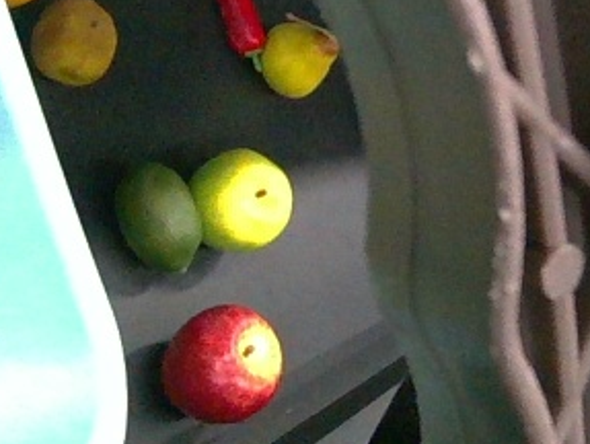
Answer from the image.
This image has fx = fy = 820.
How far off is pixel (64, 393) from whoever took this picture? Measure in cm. about 25 centimeters
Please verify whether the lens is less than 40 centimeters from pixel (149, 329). no
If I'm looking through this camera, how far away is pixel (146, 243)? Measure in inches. about 23 inches
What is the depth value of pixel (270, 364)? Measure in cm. about 58 centimeters
